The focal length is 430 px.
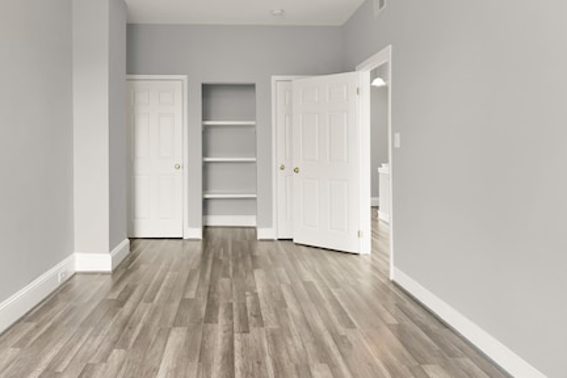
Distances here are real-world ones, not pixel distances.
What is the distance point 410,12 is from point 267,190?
285cm

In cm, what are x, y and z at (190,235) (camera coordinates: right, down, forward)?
(-121, 59, 550)

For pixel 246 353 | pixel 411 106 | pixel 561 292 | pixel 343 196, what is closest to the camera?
pixel 561 292

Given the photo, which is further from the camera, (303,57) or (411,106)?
(303,57)

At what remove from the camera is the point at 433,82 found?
3155mm

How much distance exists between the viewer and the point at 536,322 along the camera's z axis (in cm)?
225

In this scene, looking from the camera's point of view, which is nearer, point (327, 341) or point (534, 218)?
point (534, 218)

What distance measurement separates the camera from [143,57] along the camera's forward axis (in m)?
5.23

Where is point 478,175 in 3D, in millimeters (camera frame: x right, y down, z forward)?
(1128, -92, 2671)

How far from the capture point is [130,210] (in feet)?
18.0

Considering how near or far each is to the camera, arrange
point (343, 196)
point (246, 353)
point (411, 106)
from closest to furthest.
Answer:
point (246, 353) < point (411, 106) < point (343, 196)

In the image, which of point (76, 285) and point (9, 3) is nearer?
point (9, 3)

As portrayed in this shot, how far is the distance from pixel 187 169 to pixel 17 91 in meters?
2.78

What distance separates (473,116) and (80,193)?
331 centimetres

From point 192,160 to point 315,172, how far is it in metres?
1.58

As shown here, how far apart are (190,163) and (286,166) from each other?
49.0 inches

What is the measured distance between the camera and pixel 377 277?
13.6 ft

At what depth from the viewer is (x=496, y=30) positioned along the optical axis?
2423 mm

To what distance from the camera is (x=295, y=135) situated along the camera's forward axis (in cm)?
536

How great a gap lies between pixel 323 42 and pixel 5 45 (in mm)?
3950

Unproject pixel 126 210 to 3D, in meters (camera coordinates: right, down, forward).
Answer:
(-1.89, 0.26, 4.99)

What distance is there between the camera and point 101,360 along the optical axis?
2349 millimetres

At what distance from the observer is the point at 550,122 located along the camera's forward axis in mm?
2086
